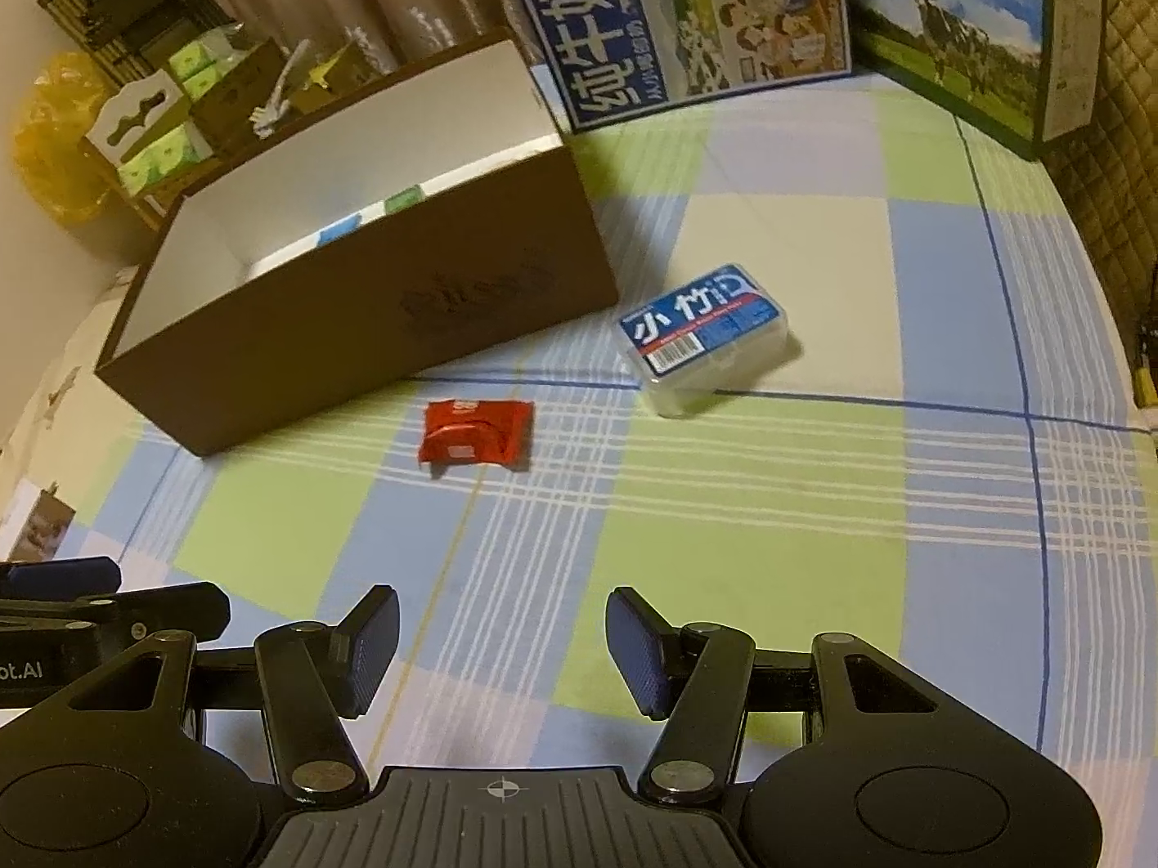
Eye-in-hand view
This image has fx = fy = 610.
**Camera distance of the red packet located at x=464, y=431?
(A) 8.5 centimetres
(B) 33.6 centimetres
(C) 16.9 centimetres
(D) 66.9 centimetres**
(B) 33.6 centimetres

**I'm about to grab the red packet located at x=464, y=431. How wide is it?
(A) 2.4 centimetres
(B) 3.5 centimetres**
(B) 3.5 centimetres

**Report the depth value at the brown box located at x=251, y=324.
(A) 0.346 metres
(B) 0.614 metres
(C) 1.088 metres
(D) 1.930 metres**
(A) 0.346 metres

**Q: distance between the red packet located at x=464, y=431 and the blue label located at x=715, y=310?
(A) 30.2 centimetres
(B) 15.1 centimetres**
(B) 15.1 centimetres

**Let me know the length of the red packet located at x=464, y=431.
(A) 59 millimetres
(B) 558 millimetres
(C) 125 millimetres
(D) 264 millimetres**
(A) 59 millimetres

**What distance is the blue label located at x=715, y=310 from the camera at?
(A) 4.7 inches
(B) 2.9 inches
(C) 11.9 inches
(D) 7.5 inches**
(C) 11.9 inches

